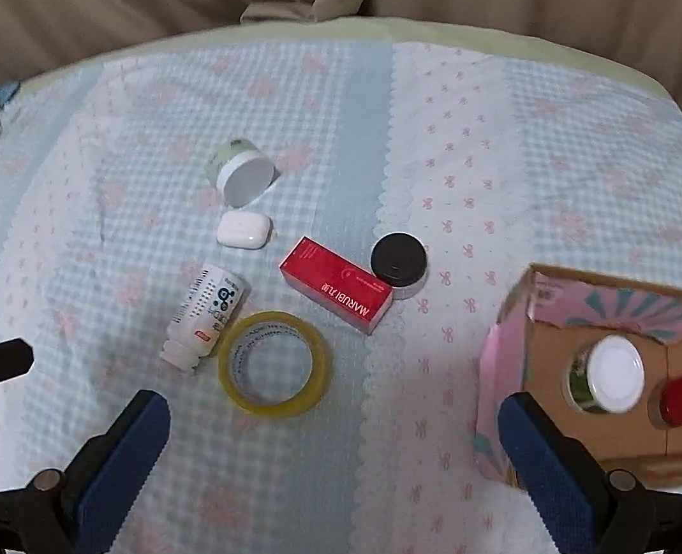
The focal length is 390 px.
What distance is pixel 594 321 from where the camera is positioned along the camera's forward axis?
31.9 cm

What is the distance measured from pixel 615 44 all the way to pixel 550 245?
0.638m

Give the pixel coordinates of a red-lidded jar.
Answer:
[679,402]

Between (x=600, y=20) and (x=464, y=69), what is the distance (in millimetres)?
421

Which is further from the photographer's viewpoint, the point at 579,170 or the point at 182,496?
the point at 579,170

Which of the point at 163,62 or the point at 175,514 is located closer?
the point at 175,514

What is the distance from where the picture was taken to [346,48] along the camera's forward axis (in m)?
0.548

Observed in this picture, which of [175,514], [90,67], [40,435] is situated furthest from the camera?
[90,67]

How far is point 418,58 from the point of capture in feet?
1.718

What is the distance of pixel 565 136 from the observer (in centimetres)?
44.8

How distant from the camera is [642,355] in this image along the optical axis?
318 millimetres

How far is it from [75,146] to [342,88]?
46.0 cm

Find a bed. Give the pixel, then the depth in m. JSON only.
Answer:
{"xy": [458, 517], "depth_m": 0.287}

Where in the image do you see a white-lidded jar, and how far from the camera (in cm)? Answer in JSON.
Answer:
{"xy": [613, 374], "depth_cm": 27.0}

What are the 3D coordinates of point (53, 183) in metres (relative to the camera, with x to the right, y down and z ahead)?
(-0.471, -0.157, 0.503)

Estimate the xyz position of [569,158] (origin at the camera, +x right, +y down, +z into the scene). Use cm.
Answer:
(29.9, -15.6, 43.2)

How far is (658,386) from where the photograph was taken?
0.302 meters

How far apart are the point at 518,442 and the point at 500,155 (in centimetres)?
42.8

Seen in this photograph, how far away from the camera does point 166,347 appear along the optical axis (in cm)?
34.4

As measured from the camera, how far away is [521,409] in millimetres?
94
